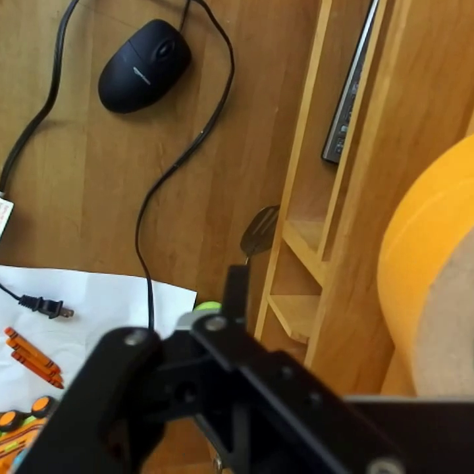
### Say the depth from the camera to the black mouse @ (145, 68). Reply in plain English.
The distance between the lens and the black mouse @ (145, 68) is 19 in.

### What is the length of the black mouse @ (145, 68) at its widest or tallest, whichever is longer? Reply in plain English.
Measured end to end, the black mouse @ (145, 68) is approximately 4 in.

